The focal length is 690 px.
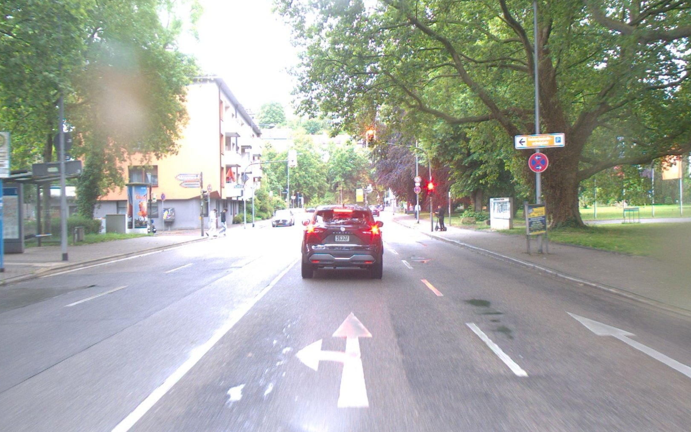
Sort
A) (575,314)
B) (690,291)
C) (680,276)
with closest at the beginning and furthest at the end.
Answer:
1. (575,314)
2. (690,291)
3. (680,276)

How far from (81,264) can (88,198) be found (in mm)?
20192

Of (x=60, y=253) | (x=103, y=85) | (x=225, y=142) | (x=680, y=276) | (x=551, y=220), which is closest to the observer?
(x=680, y=276)

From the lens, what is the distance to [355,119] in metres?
38.4

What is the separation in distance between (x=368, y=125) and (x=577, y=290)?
2781 cm

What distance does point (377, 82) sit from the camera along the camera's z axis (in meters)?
36.5

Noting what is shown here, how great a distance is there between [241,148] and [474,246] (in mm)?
50531

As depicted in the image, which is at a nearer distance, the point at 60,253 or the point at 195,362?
the point at 195,362

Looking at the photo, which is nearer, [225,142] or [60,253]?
[60,253]

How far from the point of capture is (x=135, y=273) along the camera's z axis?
1804 cm

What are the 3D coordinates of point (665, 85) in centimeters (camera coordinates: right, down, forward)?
(1448, -565, 3049)

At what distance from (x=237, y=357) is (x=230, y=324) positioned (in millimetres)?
2025

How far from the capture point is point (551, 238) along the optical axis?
27.6 metres

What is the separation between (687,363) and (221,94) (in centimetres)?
5589

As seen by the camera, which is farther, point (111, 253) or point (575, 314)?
point (111, 253)

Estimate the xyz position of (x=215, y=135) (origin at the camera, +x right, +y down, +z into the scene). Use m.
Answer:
(-10.65, -6.30, 56.43)

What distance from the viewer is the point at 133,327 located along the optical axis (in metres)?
9.24

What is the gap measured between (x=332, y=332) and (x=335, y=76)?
23.7 metres

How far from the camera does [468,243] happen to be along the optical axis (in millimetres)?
29143

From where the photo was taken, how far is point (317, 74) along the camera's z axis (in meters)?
32.2

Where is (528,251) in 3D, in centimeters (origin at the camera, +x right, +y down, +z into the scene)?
(592, 107, 2196)

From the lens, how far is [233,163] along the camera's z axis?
62.2m

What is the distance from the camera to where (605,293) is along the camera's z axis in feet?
40.9
